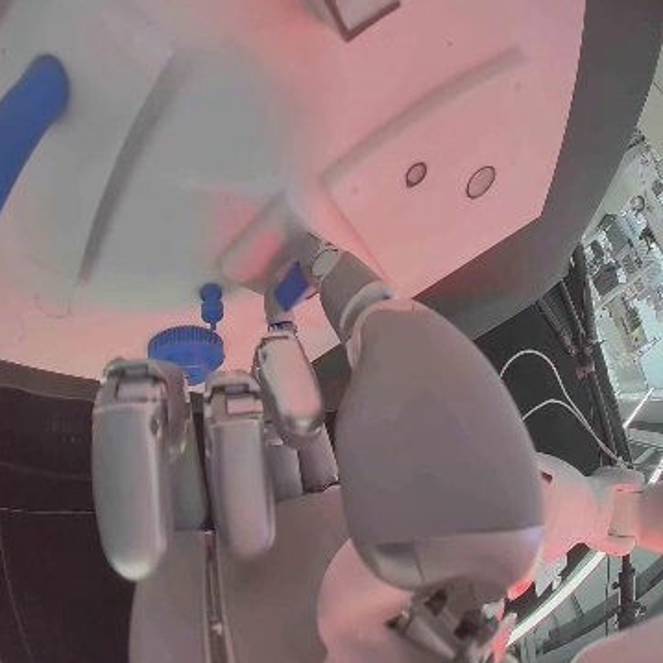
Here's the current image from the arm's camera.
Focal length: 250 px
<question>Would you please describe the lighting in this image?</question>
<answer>A pinkish-red glow tints much of the pale surface, while other parts of it look greyer.</answer>
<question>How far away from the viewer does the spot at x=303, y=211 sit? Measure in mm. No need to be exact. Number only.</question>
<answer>121</answer>
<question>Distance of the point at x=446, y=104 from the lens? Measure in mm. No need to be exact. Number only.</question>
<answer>86</answer>
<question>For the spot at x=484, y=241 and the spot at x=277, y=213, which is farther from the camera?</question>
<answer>spot at x=484, y=241</answer>
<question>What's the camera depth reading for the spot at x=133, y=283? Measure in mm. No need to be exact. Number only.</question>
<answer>115</answer>
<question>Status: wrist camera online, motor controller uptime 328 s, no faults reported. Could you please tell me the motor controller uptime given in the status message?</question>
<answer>The motor controller uptime is 328 s.</answer>
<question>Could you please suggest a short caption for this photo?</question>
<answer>Robot hand gripping a small item</answer>
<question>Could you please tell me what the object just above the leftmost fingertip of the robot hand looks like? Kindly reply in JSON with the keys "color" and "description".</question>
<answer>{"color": "blue", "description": "round gear-like part with a ridged edge"}</answer>
